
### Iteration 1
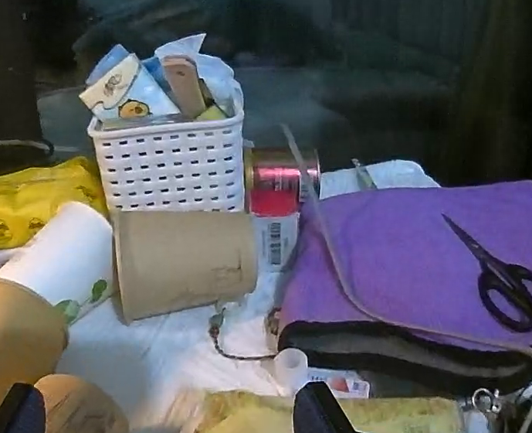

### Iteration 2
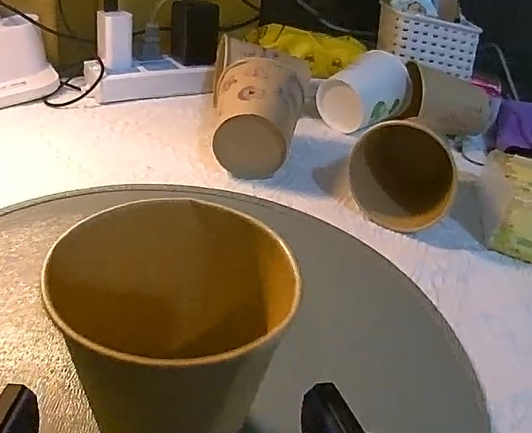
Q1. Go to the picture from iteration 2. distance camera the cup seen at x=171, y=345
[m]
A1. 0.168 m

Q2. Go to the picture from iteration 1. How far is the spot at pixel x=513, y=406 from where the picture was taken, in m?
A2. 0.225 m

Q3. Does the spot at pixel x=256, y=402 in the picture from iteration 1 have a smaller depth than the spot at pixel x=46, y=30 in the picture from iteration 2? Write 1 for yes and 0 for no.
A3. 1

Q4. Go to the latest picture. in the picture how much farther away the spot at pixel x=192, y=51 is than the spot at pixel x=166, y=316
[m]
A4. 0.311 m

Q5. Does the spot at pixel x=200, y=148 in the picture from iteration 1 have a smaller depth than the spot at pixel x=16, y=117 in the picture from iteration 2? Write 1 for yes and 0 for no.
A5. 1

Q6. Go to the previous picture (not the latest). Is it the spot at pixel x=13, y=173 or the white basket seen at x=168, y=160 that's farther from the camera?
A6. the spot at pixel x=13, y=173

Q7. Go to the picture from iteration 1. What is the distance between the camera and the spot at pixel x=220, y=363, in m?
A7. 0.272 m

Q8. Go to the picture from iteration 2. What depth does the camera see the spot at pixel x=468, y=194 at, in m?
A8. 0.370 m

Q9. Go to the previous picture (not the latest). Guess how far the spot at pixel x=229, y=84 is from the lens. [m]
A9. 0.338 m

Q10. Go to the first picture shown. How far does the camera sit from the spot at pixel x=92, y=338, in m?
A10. 0.284 m

